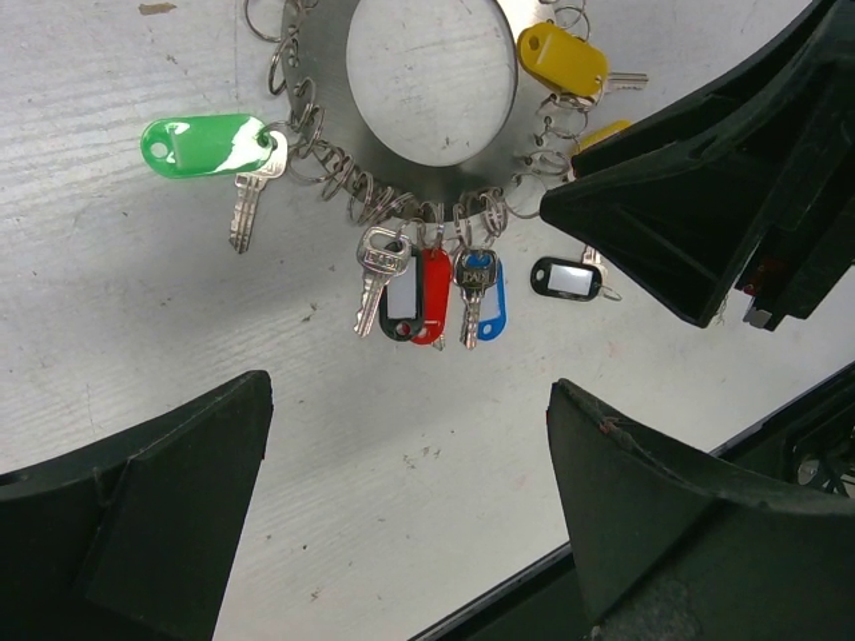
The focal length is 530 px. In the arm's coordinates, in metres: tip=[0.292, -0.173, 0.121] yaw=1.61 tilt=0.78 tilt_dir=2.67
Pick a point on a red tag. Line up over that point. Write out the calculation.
Red tag: pixel (437, 263)
Where the gripper would land: (316, 316)
Gap right in the image ≈ 0.060 m
Gap up in the image ≈ 0.024 m
Image right, in the arm's axes = (cos(yaw), sin(yaw)) = (cos(1.61), sin(1.61)) = (-0.039, 0.999)
Image up, in the arm's axes = (-sin(yaw), cos(yaw)) = (-0.999, -0.039)
Move = gap right × image right + gap up × image up = 0.060 × (-0.039, 0.999) + 0.024 × (-0.999, -0.039) = (-0.026, 0.059) m
Goal = tip + move = (0.292, -0.173) + (-0.026, 0.059) = (0.266, -0.114) m
Distance to move = √((-0.026)² + 0.059²) = 0.064 m
Lined up before the move (within 0.02 m)? 0.064 ≥ 0.02, so no
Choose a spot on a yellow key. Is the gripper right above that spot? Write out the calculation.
Yellow key: pixel (559, 59)
Where the gripper would land: (316, 316)
Gap right in the image ≈ 0.120 m
Gap up in the image ≈ 0.121 m
Image right, in the arm's axes = (cos(yaw), sin(yaw)) = (cos(1.61), sin(1.61)) = (-0.039, 0.999)
Image up, in the arm's axes = (-sin(yaw), cos(yaw)) = (-0.999, -0.039)
Move = gap right × image right + gap up × image up = 0.120 × (-0.039, 0.999) + 0.121 × (-0.999, -0.039) = (-0.126, 0.115) m
Goal = tip + move = (0.292, -0.173) + (-0.126, 0.115) = (0.166, -0.058) m
Distance to move = √((-0.126)² + 0.115²) = 0.171 m
Lined up (within 0.02 m)? 0.171 ≥ 0.02, so no
